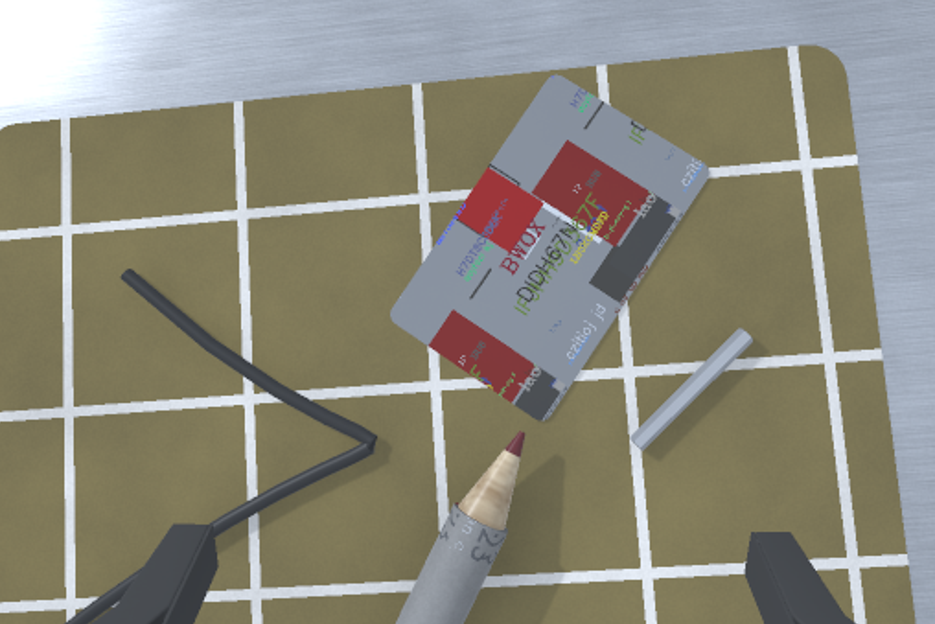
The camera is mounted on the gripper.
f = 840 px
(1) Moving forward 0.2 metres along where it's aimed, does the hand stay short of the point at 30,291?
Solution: no
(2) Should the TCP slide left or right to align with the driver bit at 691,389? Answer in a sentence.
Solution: To grasp the driver bit at 691,389, the jaws have to slide right.
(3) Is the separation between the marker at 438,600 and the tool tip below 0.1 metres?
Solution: yes
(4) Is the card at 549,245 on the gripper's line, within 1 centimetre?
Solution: no
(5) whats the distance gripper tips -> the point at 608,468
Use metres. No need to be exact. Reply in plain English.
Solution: Straight-line range from the fingertips to the point at 608,468: 0.09 metres.
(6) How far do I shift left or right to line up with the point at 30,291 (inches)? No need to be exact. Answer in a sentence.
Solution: Measured left/right from the fingertips, the point at 30,291 sits 5 inches left.
